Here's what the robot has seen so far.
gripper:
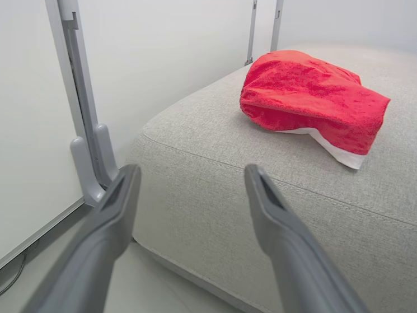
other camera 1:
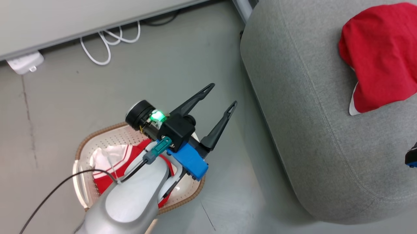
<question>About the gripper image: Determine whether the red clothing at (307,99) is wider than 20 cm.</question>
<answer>no</answer>
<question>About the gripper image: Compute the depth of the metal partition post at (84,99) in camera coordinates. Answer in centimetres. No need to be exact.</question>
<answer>64</answer>
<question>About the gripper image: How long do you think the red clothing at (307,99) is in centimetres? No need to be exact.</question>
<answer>19</answer>
